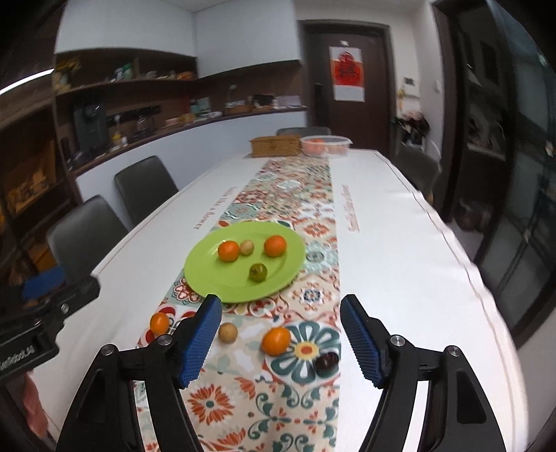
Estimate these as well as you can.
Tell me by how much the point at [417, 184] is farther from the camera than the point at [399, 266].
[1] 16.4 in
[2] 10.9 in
2
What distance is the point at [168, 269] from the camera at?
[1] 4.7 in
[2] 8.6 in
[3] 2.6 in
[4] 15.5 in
4
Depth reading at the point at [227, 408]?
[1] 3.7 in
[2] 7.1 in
2
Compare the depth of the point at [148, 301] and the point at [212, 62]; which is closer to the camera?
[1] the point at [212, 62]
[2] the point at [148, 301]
2
